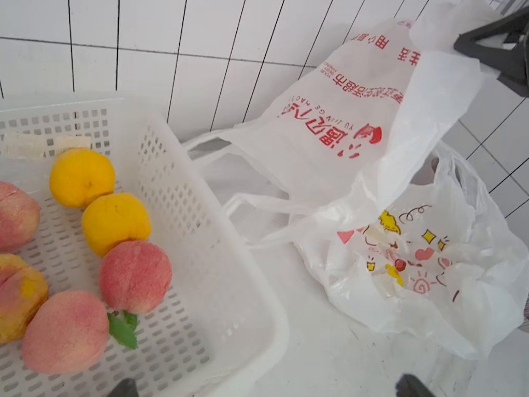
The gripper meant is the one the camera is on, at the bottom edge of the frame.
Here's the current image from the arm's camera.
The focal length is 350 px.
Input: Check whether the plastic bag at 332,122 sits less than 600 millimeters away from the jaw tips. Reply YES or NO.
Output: YES
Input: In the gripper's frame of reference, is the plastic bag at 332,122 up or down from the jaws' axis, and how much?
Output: down by 50 millimeters
